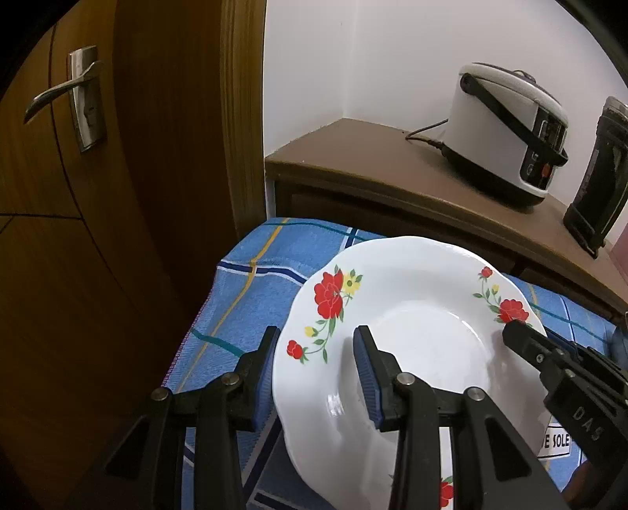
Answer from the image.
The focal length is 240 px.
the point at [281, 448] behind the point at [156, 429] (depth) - 0.064m.
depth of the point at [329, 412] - 0.101m.
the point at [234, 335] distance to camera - 0.162m.
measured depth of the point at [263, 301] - 0.183m.
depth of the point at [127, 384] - 0.339m.
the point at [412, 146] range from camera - 0.399m.
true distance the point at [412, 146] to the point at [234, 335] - 0.446m.
